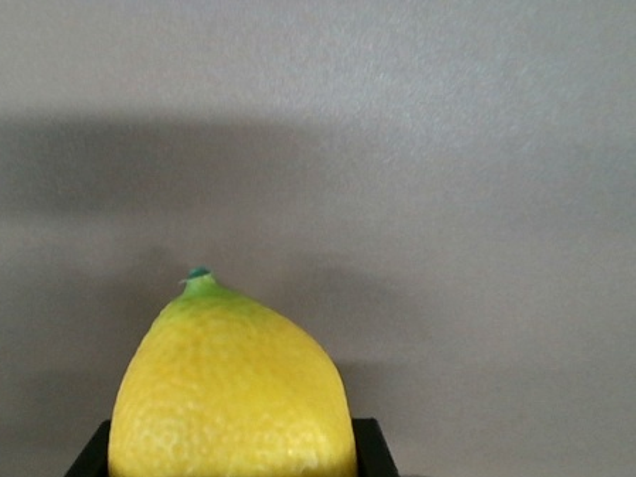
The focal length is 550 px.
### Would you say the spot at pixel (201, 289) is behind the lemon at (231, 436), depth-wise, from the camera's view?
Yes

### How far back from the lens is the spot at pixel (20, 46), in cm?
Around 15.4 cm

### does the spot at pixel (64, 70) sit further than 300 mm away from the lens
No

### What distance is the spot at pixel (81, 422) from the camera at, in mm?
Around 181 mm

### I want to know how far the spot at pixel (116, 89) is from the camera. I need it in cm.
Around 15.9 cm

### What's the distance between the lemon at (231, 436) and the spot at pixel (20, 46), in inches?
Around 5.0 in

